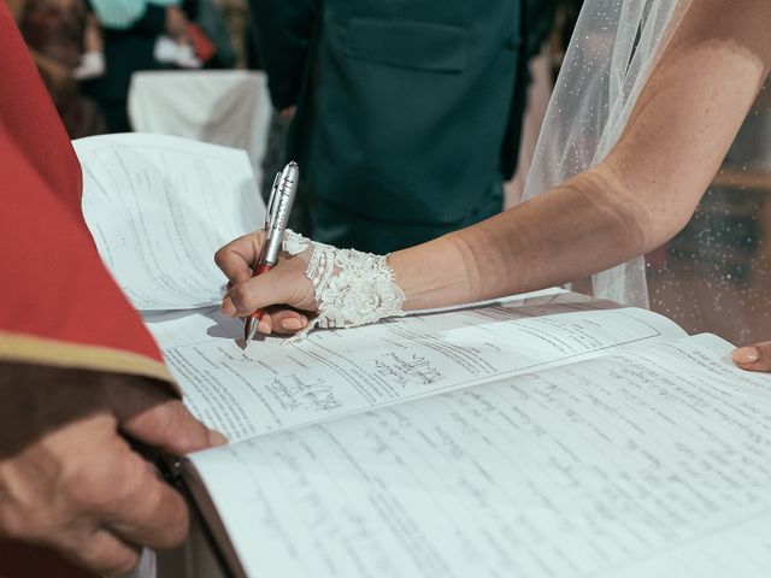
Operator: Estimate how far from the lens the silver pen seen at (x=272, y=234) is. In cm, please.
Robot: 88.1 centimeters
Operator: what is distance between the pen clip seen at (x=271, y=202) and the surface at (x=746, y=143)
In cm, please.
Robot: 41.6 centimeters
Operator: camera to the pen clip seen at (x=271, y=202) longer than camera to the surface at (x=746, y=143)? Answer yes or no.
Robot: no
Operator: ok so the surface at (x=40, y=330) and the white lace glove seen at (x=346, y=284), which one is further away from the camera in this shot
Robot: the white lace glove seen at (x=346, y=284)
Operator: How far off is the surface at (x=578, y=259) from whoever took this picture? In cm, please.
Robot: 94.0 centimeters
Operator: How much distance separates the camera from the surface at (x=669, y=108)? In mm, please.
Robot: 937 millimeters
